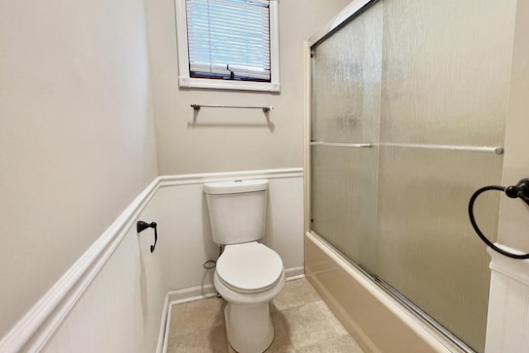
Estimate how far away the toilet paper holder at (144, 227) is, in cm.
100.9
